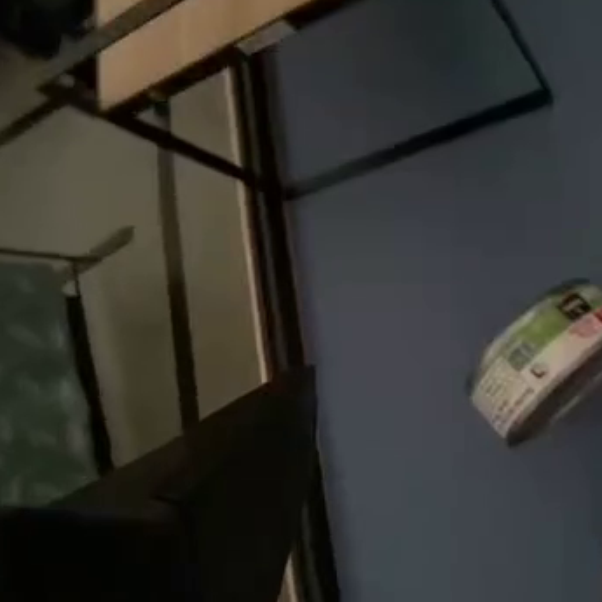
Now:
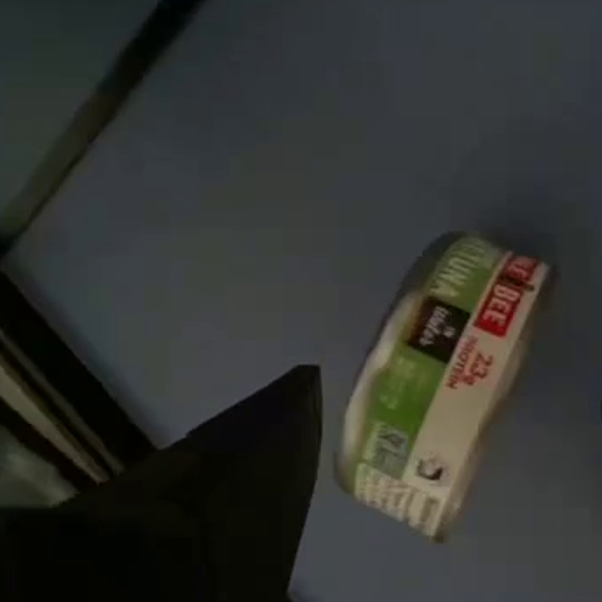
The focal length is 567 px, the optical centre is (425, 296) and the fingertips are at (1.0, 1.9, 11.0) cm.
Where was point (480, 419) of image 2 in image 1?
[579, 355]
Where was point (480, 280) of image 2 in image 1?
out of view
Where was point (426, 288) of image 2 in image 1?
[574, 290]
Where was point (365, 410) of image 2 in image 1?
[519, 329]
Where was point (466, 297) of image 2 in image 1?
[593, 302]
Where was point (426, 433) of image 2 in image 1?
[547, 350]
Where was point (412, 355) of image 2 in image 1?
[557, 312]
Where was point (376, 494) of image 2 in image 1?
[496, 381]
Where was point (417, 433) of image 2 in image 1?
[543, 348]
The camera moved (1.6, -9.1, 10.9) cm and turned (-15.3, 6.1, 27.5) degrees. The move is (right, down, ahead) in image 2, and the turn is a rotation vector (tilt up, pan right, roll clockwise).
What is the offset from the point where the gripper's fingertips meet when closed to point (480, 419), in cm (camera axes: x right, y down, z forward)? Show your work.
Same point in image 1: (579, 355)
Lens distortion: small
Without the rotation = (579, 355) rotated by (15.3, -6.1, -27.5) degrees = (494, 144)
Shift in y = 144 - 419 = -275 px
Pixels from centre = 144 - 296 = -152 px
Depth = (focal length × move down - pixels from centre × move ahead) / shift = (567 × (-9.1) - (-152) × 10.9) / (-275) = (-5159.7 - (-1656.8)) / (-275) = -3502.9 / (-275) = 12.7 cm
Right of the camera = (x - centre x) × depth / focal length = (480 - 425) × 12.7 / 567 = 1.2 cm
Down from the camera = (y - centre y) × depth / focal length = (419 - 296) × 12.7 / 567 = 2.8 cm
Offset = (right, down, depth) - fingertips = (1.2, 2.8, 12.7) - (1.0, 1.9, 11.0) = (0.2, 0.9, 1.7) cm
Between the fingers? maybe
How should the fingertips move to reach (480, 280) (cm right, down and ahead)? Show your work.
Same point in image 1: out of view, so can't triangulate
Estimated depth ≈ 14.0 cm
Right of the camera = (x - centre x) × depth / focal length = (480 - 425) × 14.0 / 567 = 1.4 cm
Down from the camera = (y - centre y) × depth / focal length = (280 - 296) × 14.0 / 567 = -0.4 cm
Offset = (right, down, depth) - fingertips = (1.4, -0.4, 14.0) - (1.0, 1.9, 11.0) = (0.4, -2.3, 3.0) cm
Between the fingers? no
